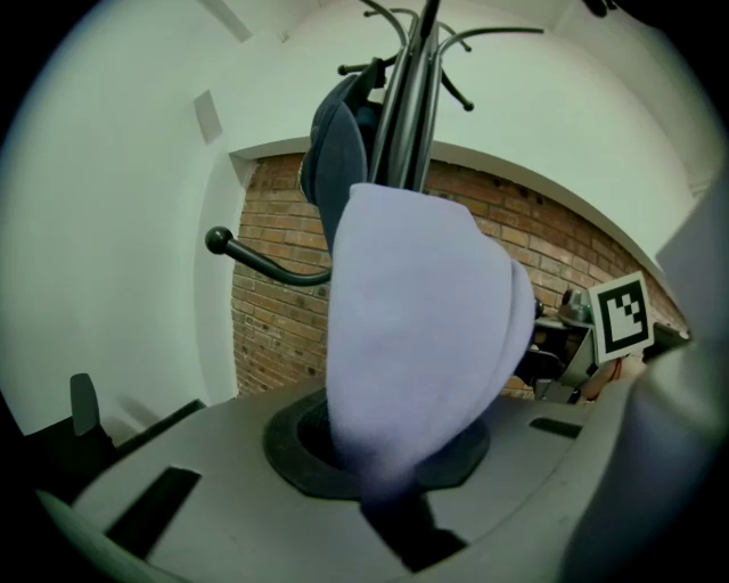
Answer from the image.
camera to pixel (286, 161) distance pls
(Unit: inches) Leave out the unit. 23.9
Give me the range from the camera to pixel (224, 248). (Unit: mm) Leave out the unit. 103
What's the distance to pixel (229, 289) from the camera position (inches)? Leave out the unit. 28.5
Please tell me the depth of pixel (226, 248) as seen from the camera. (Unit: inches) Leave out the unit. 4.1
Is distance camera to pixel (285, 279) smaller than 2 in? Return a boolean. False
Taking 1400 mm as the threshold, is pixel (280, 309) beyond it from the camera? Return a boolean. False
